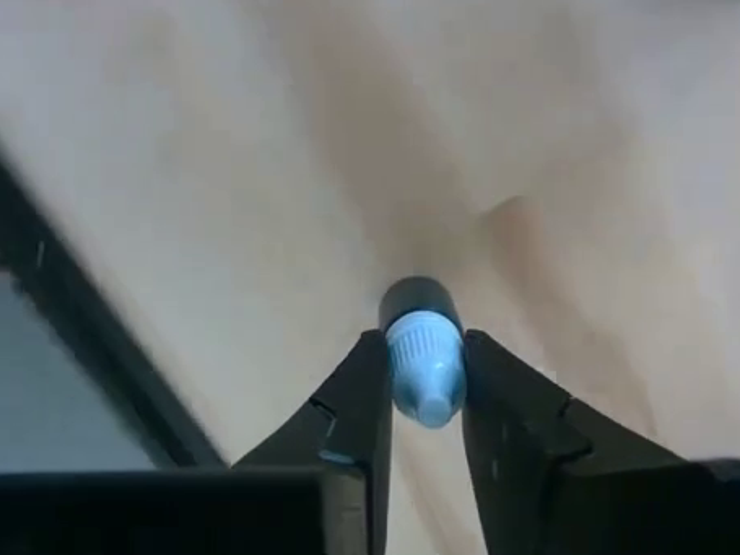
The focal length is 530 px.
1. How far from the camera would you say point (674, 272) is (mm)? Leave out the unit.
135
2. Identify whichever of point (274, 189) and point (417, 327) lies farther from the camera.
point (274, 189)
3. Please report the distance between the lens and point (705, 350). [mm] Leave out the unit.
141
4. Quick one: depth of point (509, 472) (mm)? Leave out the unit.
77
